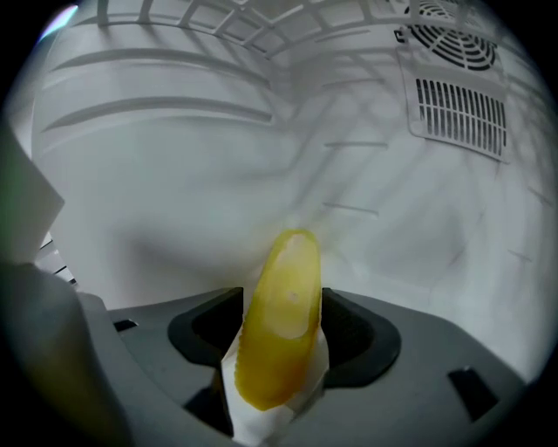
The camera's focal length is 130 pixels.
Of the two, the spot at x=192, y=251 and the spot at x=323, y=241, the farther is the spot at x=323, y=241.
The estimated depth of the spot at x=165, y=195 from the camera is 6.7cm.
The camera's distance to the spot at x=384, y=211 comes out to 8.2cm.
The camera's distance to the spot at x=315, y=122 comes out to 9.4cm.
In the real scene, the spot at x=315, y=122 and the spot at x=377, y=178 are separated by 6.8cm, point to point.
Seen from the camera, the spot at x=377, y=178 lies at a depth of 7.9cm.
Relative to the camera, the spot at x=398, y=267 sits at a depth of 8.5cm.
